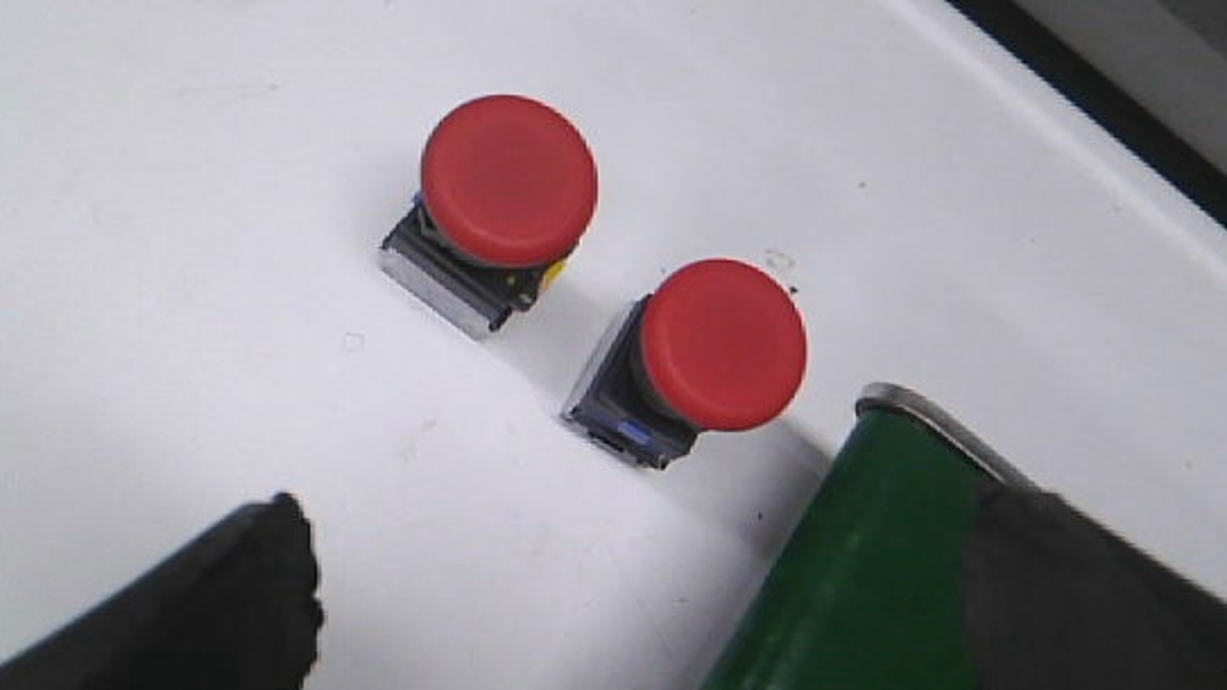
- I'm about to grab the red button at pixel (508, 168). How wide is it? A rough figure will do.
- approx. 4 centimetres
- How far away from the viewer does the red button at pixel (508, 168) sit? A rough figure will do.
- approx. 24 centimetres
